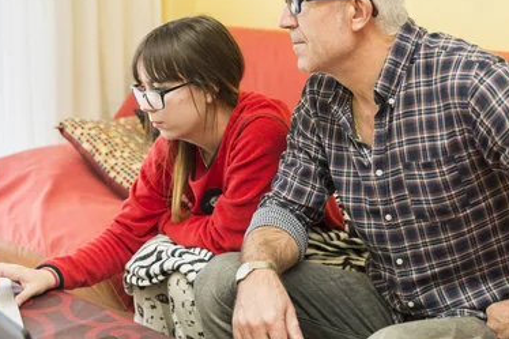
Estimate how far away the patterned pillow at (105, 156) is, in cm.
263.3
